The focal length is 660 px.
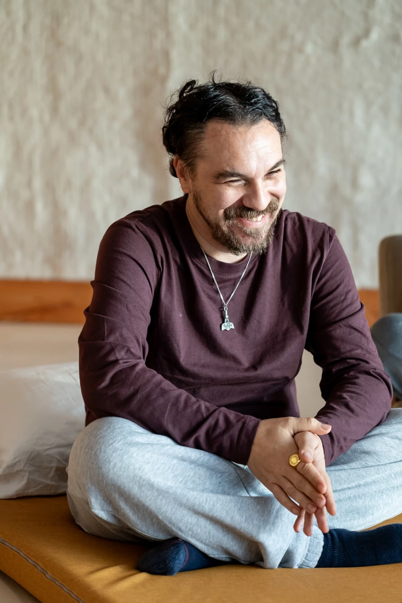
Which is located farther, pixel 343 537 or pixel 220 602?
pixel 343 537

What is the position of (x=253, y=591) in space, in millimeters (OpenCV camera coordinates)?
(92, 505, 1147)

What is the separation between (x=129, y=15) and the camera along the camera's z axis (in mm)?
3920

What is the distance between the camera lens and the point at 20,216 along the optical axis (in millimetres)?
4176

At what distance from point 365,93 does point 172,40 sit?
118 cm

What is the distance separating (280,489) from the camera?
49.6 inches

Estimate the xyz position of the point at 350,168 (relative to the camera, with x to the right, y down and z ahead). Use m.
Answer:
(0.87, -0.77, 3.83)

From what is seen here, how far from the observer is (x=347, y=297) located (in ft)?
5.41

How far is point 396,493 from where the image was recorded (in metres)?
1.47

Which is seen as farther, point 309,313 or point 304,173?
point 304,173

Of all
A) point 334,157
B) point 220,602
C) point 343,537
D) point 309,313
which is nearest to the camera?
point 220,602

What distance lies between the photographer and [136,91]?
13.0ft

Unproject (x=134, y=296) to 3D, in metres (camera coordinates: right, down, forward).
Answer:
(-0.15, -0.01, 1.47)

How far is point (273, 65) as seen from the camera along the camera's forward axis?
383cm

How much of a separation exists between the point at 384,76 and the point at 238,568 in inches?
126

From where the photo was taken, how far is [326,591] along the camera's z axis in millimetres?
1161

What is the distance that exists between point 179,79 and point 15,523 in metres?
3.09

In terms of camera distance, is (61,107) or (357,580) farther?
(61,107)

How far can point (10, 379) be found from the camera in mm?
1922

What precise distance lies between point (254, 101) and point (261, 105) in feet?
0.08

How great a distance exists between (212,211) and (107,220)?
2664mm

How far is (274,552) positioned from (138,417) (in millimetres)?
370

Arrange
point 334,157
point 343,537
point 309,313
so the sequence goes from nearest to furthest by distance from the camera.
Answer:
point 343,537, point 309,313, point 334,157
